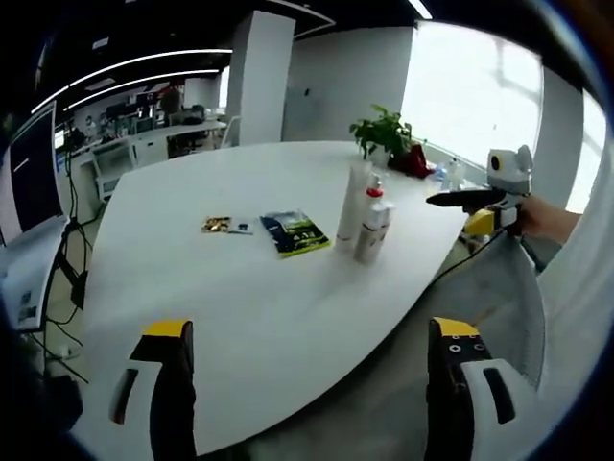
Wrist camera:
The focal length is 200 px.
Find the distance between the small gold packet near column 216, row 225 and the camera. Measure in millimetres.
446
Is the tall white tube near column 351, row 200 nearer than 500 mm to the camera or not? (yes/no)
yes
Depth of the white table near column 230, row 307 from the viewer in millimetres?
282
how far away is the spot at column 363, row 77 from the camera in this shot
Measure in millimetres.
2241
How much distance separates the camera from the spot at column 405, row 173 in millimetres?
1069
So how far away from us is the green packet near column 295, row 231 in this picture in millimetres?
458
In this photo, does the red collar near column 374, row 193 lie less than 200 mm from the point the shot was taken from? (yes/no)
no
